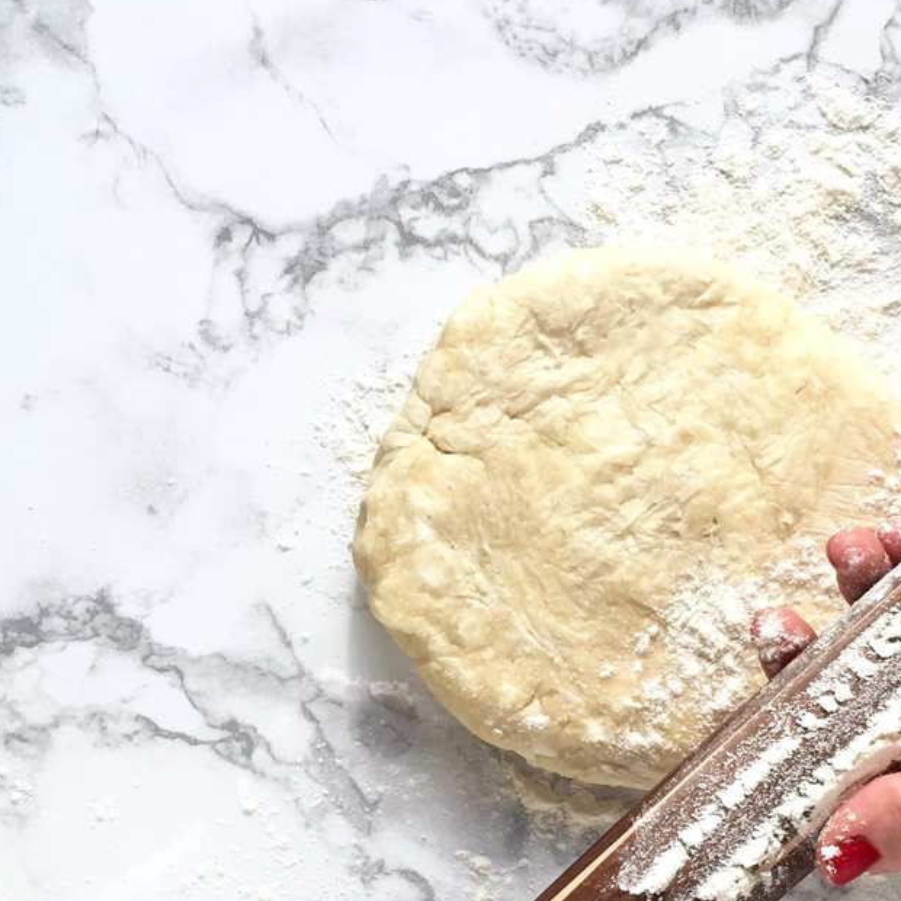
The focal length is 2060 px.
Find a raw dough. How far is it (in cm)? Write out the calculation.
Position in the image: (618, 502)
Edges: (430, 685), (805, 316)
Size in pixels = sqrt((805 - 430)^2 + (685 - 316)^2) = 526 px
Physical size ≈ 15.1 cm
Distance from the camera = focal length * physical size / size in pixels = 2060 * 15.1 / 526 = 59.1 cm
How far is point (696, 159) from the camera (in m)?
0.626
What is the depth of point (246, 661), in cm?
63.1
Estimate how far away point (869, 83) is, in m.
0.625
